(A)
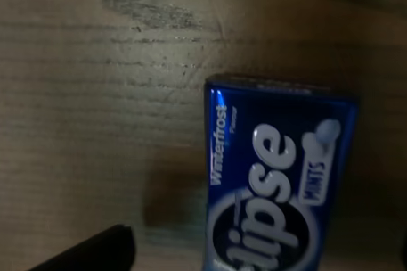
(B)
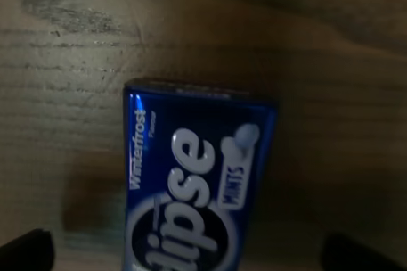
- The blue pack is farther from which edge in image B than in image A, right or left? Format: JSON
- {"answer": "right"}
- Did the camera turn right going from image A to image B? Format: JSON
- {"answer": "yes"}
